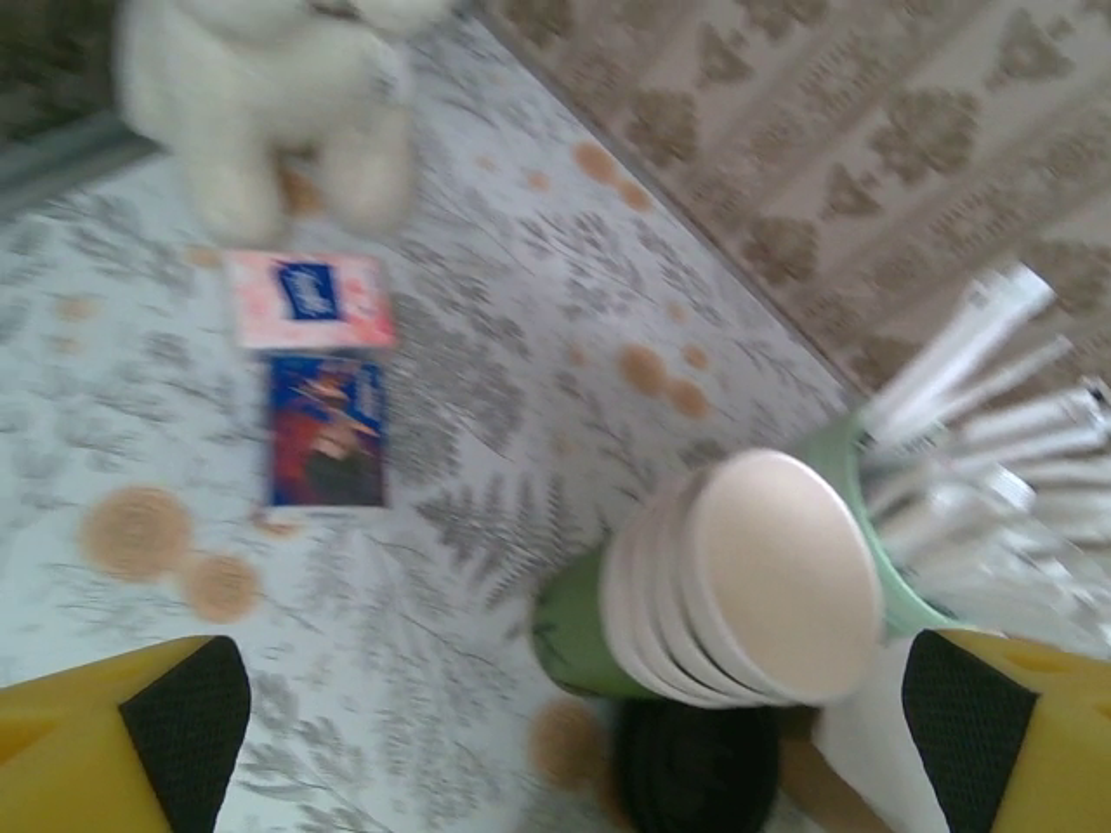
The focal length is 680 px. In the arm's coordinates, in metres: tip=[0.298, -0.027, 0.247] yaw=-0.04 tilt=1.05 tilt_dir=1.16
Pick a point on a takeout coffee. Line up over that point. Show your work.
Takeout coffee: at (695, 802)
Going straight down, the gripper lands at: (267, 737)
Offset right in the picture: about 0.201 m
Offset up in the picture: about -0.028 m
Picture right, in the arm's axes = (cos(yaw), sin(yaw)) = (cos(-0.04), sin(-0.04)) = (0.999, -0.040)
Picture up, in the arm's axes = (-sin(yaw), cos(yaw)) = (0.040, 0.999)
Move = offset right * picture right + offset up * picture up = 0.201 * (0.999, -0.040) + (-0.028) * (0.040, 0.999) = (0.200, -0.036) m
New position = tip + move = (0.298, -0.027) + (0.200, -0.036) = (0.498, -0.063) m
Length of the move = sqrt(0.200^2 + (-0.036)^2) = 0.203 m
Lined up before moving (within 0.02 m)? 0.203 >= 0.02, so no
